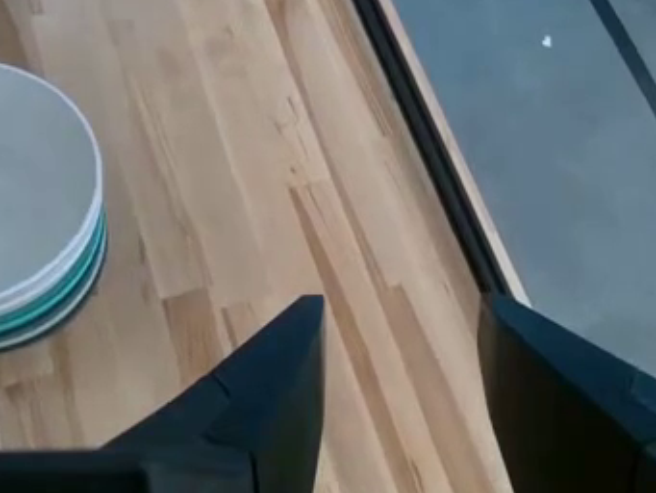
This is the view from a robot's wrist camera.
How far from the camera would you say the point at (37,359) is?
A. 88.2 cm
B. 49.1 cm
B
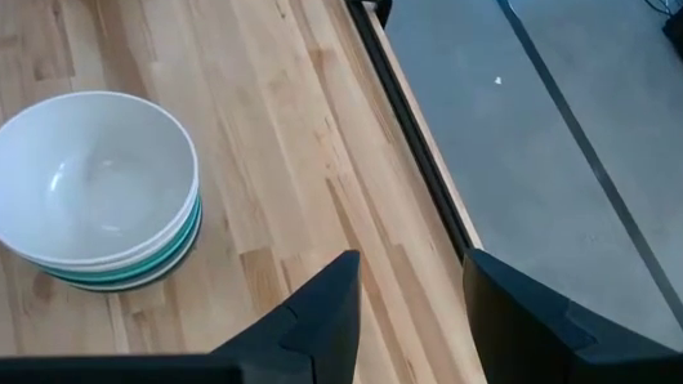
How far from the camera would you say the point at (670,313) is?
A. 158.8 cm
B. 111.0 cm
A
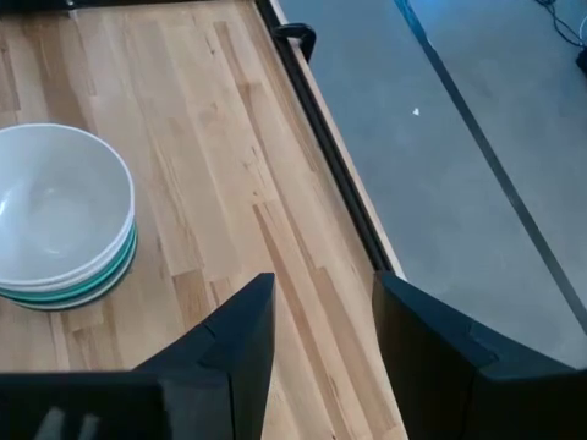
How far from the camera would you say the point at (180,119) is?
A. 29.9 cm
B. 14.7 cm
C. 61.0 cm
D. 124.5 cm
C
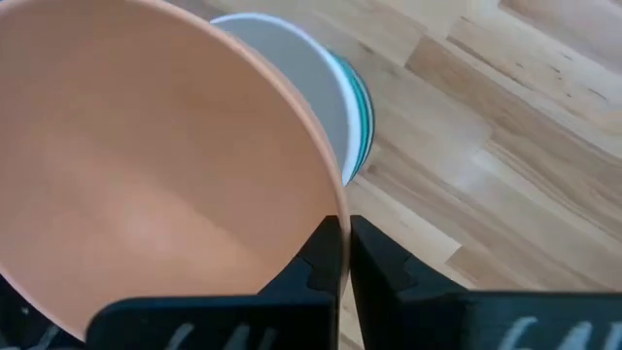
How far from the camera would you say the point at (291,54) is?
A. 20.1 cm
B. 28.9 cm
A
